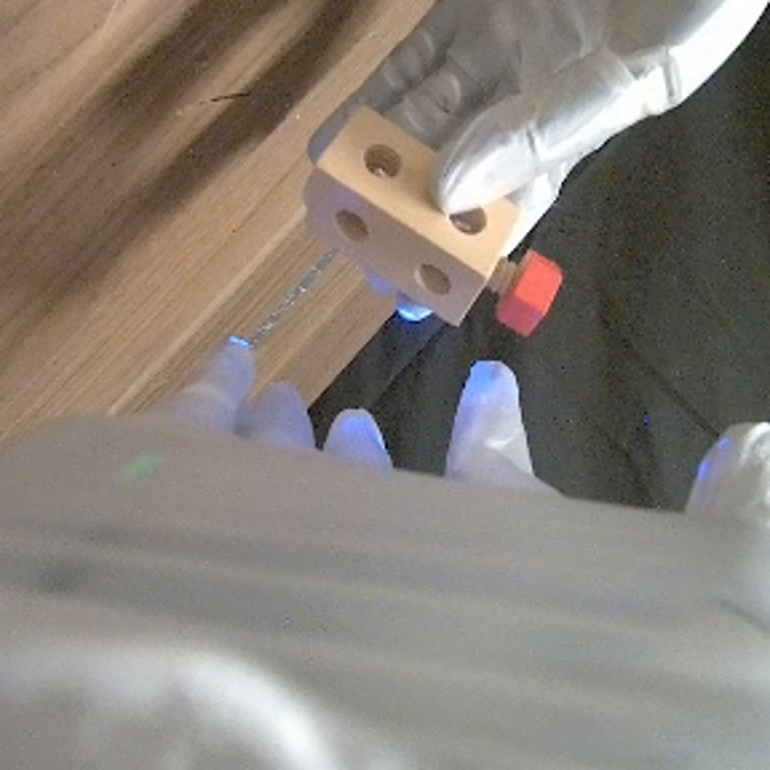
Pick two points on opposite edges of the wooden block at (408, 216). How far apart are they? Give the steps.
True span ~ 6.8 cm
Edges: (320, 158), (491, 271)
Apparent span = sqrt((491 - 320)**2 + (271 - 158)**2) = 205 px
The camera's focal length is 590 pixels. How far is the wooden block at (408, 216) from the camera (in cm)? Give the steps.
Depth = focal length * true span / apparent span = 590 * 6.8 / 205 = 19.6 cm
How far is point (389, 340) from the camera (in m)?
0.702
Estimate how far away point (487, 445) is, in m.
0.132
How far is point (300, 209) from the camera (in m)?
0.362
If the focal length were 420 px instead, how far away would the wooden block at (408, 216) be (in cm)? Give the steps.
Depth = focal length * true span / apparent span = 420 * 6.8 / 205 = 13.9 cm
